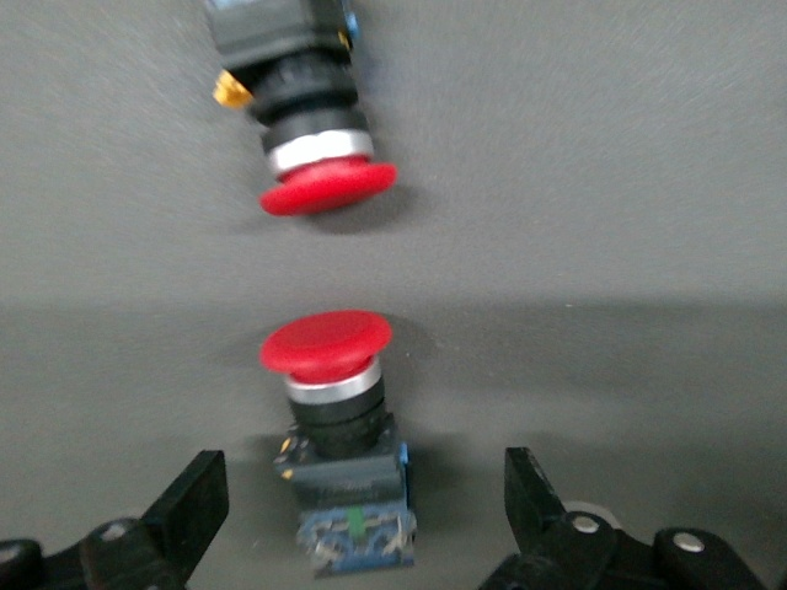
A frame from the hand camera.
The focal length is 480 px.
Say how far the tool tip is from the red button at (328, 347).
About 5.8 cm.
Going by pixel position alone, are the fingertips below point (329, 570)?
No.
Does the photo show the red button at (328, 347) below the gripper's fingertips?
No.
